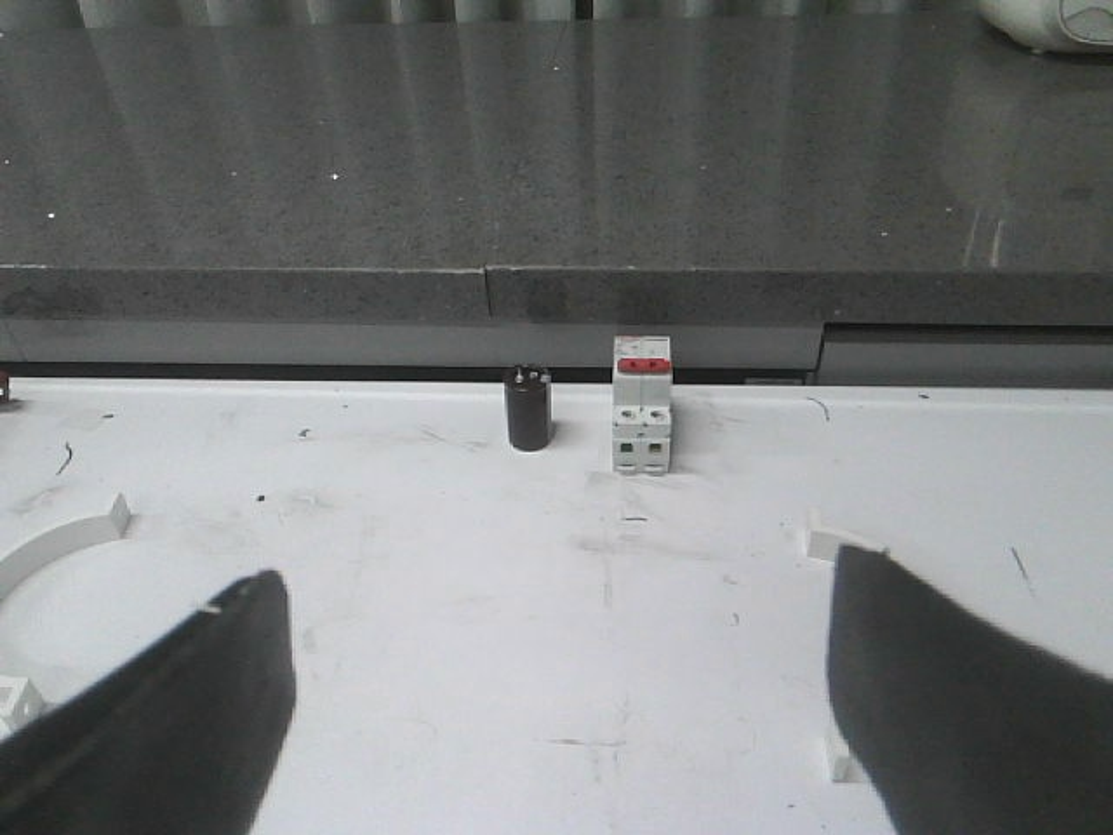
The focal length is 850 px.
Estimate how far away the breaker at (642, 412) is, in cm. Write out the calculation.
Real size ≈ 8.6 cm
Opposite edges: (642, 336), (642, 472)
Size in the image = 472 - 336 = 136 px
Depth = focal length * real size / size in the image = 850 * 8.6 / 136 = 53.8 cm
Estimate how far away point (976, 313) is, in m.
0.553
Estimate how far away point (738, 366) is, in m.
0.611
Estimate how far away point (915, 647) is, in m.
0.092
